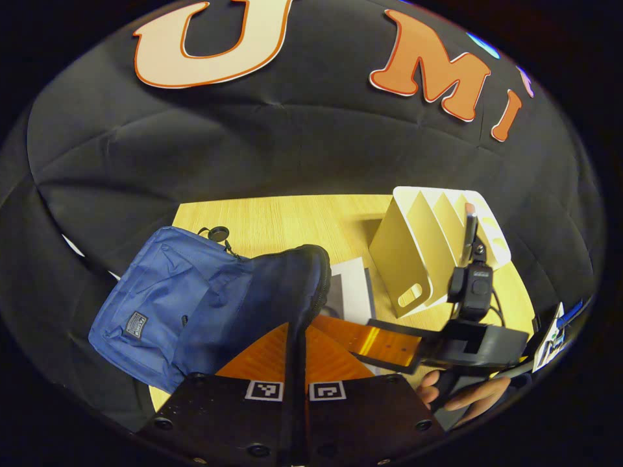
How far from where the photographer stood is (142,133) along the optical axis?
0.898ft

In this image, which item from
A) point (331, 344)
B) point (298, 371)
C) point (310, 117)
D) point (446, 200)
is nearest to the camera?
point (298, 371)

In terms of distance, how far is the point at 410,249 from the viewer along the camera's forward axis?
0.352 meters

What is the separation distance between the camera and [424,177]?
60.5 cm

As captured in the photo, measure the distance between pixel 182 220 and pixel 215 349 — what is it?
43.6cm

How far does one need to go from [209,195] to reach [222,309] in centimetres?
39.3

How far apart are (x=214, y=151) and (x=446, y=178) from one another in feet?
2.457

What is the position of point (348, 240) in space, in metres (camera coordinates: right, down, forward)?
(0.095, 0.019, 0.529)

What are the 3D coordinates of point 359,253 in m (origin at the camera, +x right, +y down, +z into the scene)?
(0.119, 0.057, 0.503)

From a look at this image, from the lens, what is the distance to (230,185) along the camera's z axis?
516 mm

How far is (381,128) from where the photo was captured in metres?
0.412

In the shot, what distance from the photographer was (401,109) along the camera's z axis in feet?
1.181

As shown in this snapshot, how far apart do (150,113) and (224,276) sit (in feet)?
1.305

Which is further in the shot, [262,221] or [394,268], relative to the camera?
[262,221]

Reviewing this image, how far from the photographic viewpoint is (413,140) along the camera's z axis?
0.453 m

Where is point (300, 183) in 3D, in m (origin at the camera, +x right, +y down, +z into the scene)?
(-0.028, -0.157, 0.562)

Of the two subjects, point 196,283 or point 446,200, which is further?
point 446,200

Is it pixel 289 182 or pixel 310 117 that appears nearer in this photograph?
pixel 310 117

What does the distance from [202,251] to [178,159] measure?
25.8 centimetres

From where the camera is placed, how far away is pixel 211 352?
0.222 meters

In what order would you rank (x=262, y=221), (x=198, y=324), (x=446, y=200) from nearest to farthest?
(x=198, y=324)
(x=446, y=200)
(x=262, y=221)

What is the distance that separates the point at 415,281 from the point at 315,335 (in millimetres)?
291

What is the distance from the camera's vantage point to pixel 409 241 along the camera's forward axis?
35.5 cm
